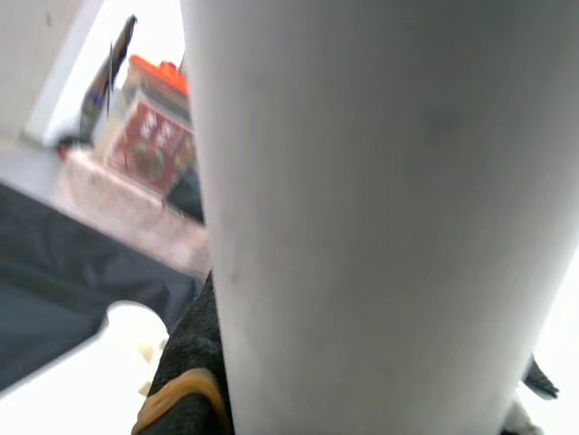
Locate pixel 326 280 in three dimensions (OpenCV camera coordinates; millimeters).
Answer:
(5, 9, 49)

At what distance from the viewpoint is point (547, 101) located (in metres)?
0.038

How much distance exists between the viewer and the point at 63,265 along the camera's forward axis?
1.390 ft

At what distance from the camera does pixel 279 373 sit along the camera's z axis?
0.190 feet

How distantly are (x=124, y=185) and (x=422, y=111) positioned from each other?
891mm

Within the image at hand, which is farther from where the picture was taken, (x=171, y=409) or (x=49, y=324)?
(x=49, y=324)

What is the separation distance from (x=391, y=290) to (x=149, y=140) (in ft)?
2.937

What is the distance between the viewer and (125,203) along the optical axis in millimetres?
833

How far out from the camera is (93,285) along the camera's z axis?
41.6 centimetres

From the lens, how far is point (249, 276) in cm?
5.5

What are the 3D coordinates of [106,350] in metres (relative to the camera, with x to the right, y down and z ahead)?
(-0.147, 0.110, 0.293)

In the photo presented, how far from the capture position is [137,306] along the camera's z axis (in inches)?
16.35

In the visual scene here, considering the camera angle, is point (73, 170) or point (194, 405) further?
point (73, 170)

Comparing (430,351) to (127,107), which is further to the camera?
(127,107)

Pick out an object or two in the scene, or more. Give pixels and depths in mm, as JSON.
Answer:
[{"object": "leg", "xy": [380, 218], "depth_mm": 44}]

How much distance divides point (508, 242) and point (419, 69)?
0.023 meters

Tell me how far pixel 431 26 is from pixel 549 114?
0.052 ft

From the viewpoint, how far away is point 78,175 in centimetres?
81.9
